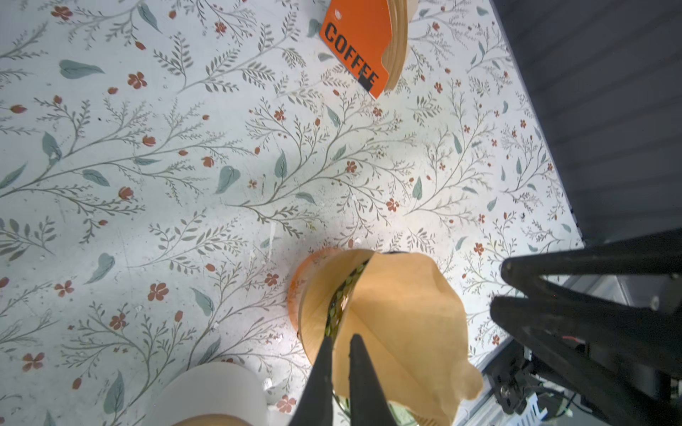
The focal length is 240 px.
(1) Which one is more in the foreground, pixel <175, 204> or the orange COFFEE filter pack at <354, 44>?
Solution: Looks like pixel <175, 204>.
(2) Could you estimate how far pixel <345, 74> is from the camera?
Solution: Roughly 332 mm.
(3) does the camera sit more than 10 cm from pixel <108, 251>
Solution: Yes.
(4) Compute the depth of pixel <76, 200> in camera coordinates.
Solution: I'd estimate 217 mm.
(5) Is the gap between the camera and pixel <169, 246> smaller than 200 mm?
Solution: No.
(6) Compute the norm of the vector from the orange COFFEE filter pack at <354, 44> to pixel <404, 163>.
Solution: Roughly 158 mm in a straight line.
